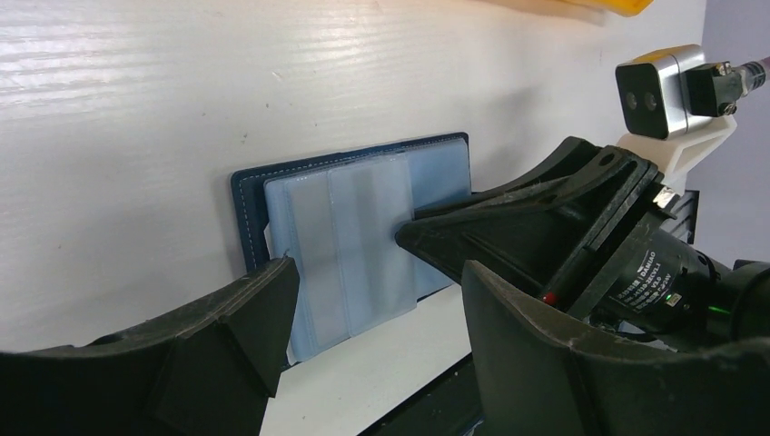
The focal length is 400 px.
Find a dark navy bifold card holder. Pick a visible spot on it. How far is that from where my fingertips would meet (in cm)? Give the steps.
Where the fingertips would meet: at (377, 266), depth: about 14.9 cm
Dark navy bifold card holder: at (338, 199), depth: about 20.3 cm
Forward = object depth - fingertip depth = 20.3 - 14.9 = 5.4 cm
Right of the fingertips: about -2.2 cm
Down from the fingertips: about -2.8 cm
Straight-line distance = sqrt(forward^2 + right^2 + down^2) = sqrt(5.4^2 + (-2.2)^2 + (-2.8)^2) = 6.5 cm
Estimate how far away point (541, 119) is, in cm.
32.1
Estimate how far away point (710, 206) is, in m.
0.615
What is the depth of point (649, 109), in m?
0.209
